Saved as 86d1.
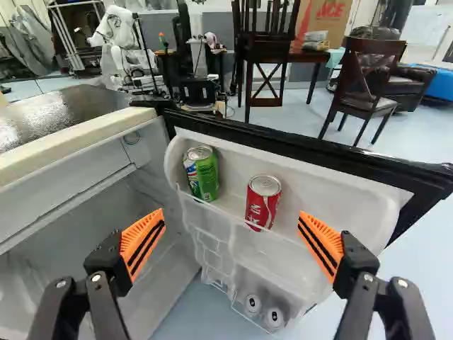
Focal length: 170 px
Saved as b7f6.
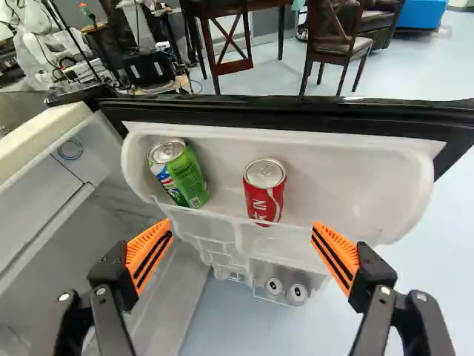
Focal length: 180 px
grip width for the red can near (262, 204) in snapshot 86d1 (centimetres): 5.1
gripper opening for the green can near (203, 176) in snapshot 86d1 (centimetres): 6.0
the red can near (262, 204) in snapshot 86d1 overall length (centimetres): 9.4
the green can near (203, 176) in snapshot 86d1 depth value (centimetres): 32.3
